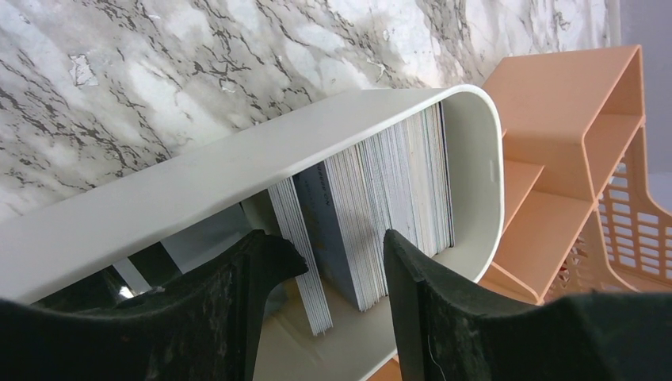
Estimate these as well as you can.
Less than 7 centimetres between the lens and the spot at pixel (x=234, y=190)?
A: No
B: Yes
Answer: A
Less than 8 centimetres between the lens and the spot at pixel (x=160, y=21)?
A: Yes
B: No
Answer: B
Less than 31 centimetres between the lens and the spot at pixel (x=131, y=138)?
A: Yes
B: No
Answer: A
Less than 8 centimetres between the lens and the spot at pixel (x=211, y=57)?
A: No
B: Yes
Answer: A
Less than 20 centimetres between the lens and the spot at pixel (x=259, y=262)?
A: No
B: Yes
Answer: B
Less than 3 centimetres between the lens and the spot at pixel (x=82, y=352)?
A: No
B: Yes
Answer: A
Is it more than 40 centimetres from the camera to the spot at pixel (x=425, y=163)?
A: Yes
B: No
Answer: B
